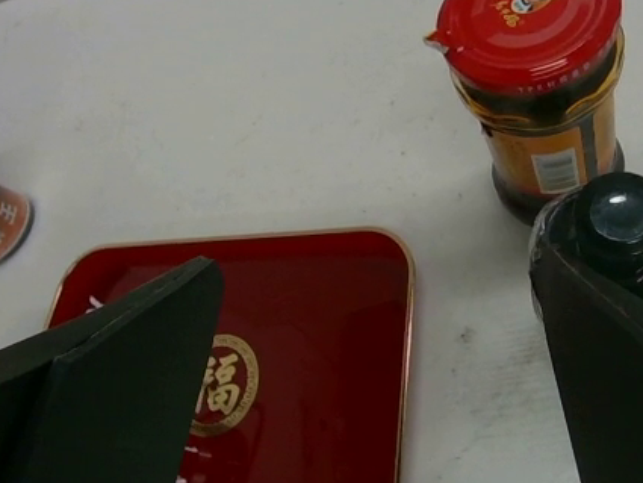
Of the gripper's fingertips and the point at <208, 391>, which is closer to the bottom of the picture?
The point at <208, 391>
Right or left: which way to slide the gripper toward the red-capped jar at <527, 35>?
Right
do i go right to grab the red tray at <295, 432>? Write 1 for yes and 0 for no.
0
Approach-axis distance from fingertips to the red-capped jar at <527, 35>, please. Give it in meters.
About 0.092 m
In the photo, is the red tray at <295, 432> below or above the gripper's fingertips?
Below
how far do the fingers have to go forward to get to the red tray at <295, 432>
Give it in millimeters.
About 20 mm
